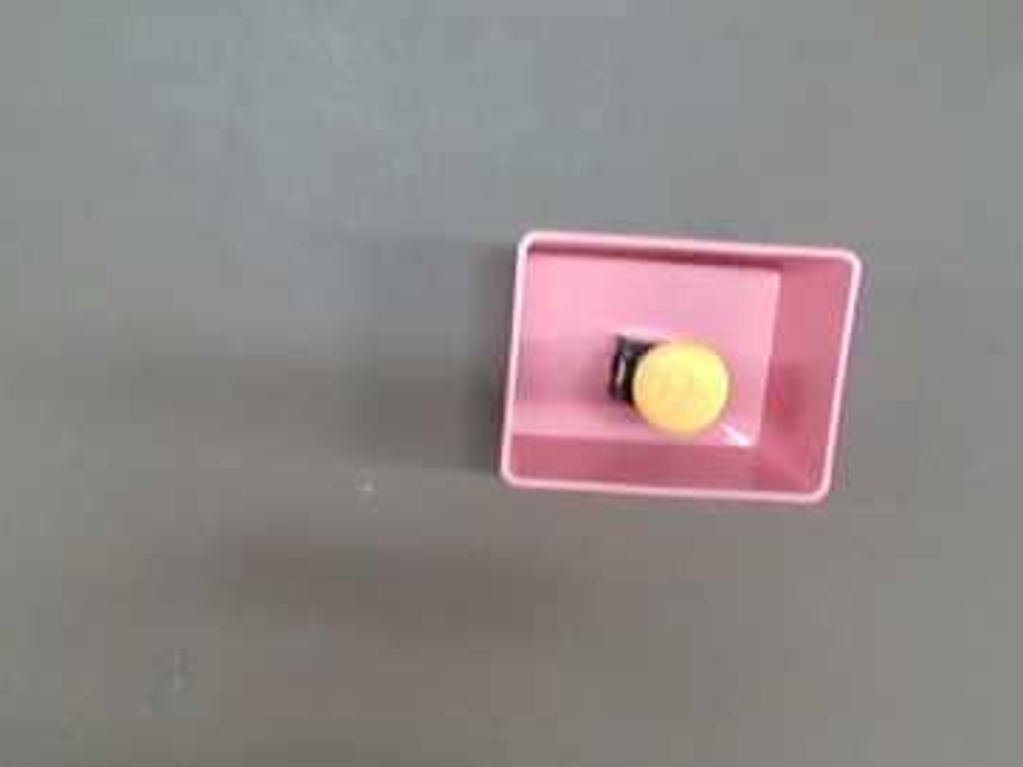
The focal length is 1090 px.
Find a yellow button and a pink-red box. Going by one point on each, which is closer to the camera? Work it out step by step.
Yellow button: pixel (680, 376), depth ~ 45.1 cm
Pink-red box: pixel (767, 303), depth ~ 52.6 cm
Compare the depths: 45.1 < 52.6
Closer to the camera: yellow button
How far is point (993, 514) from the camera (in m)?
0.551
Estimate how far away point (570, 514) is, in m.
0.551
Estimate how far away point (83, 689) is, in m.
0.571
